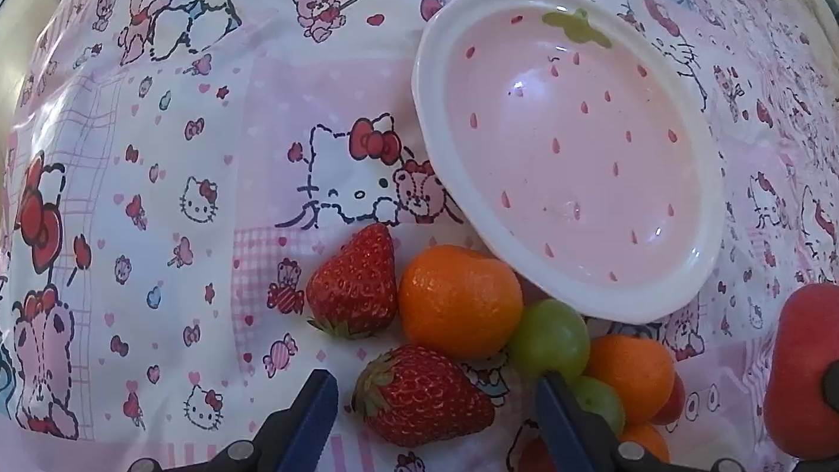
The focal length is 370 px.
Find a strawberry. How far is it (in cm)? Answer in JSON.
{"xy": [425, 396], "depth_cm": 10.5}
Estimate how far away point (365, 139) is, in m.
0.14
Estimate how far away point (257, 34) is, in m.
0.13
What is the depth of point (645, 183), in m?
0.19
